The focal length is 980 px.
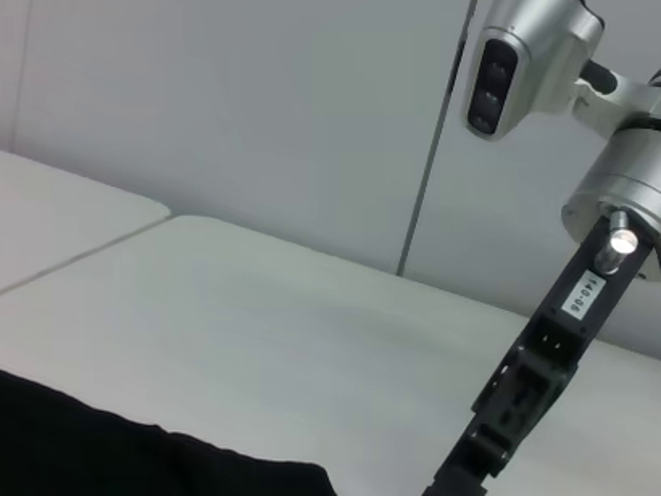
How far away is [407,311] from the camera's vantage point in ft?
2.51

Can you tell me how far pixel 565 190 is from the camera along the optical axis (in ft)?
2.63

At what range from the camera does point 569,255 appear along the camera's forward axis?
81.3 cm

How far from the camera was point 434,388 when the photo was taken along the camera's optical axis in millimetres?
637

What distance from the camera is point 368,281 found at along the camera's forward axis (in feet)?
2.65

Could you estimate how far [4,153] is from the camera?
0.90m

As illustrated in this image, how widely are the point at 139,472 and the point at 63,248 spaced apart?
30.7 centimetres

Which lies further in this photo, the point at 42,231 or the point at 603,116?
the point at 42,231

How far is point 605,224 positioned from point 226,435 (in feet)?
0.72

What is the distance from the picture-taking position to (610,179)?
45.7 cm

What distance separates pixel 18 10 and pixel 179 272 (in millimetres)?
334

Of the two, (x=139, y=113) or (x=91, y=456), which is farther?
(x=139, y=113)

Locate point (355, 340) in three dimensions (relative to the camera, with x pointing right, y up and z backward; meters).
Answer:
(0.017, -0.064, -0.682)

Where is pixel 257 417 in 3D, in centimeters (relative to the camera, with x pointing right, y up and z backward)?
(-4.0, -9.4, -54.2)

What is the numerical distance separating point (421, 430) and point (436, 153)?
30.9cm

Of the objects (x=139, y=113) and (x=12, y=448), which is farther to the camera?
(x=139, y=113)

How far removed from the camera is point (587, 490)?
21.87 inches

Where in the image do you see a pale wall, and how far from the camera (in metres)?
(200, 37), 0.851 metres
